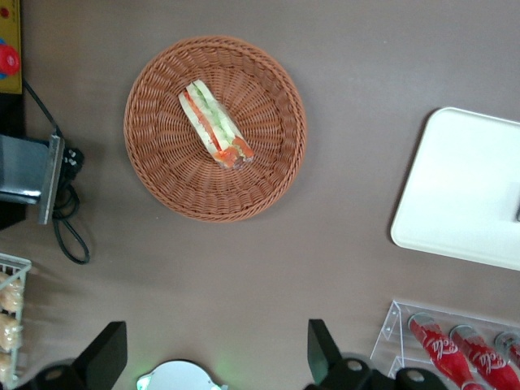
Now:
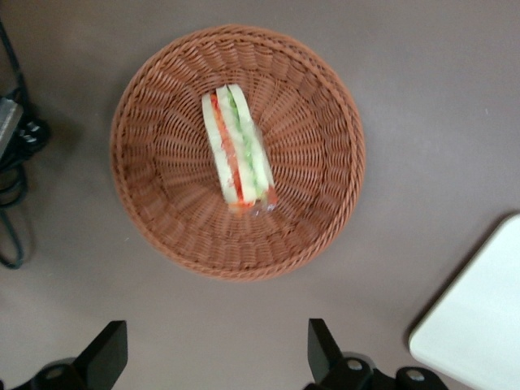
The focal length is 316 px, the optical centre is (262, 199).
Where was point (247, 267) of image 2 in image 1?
[246, 207]
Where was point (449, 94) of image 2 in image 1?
[353, 38]
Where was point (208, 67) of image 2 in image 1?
[176, 74]
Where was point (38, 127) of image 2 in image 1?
[75, 153]
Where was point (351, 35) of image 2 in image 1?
[268, 20]
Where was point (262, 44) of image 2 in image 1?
[206, 46]
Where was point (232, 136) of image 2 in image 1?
[204, 113]
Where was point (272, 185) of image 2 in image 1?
[240, 137]
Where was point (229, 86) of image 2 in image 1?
[194, 82]
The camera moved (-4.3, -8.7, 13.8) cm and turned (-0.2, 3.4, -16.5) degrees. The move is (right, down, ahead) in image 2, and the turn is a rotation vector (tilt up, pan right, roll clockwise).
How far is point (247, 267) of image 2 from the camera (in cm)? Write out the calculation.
Same point in image 1: (246, 207)
Lens distortion: small
With the camera's turn undone = (246, 207) rotated by (0.2, -3.4, 16.5) degrees = (226, 198)
Disparity in y = 198 − 267 = -69 px
Pixels from centre = 198 − 199 = -1 px
Depth = (focal length × move down − pixels from centre × move ahead) / disparity = (316 × (-8.7) − (-1) × 13.8) / (-69) = (-2749.2 − (-13.8)) / (-69) = -2735.4 / (-69) = 39.6 cm
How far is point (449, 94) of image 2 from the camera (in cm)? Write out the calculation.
Same point in image 1: (353, 38)
Lens distortion: small
With the camera's turn undone = (353, 38) rotated by (0.2, -3.4, 16.5) degrees = (374, 69)
Disparity in x = 374 − 449 = -75 px
Pixels from centre = 374 − 262 = 112 px
Depth = (focal length × move right − pixels from centre × move ahead) / disparity = (316 × (-4.3) − 112 × 13.8) / (-75) = (-1358.8 − 1545.6) / (-75) = -2904.4 / (-75) = 38.7 cm
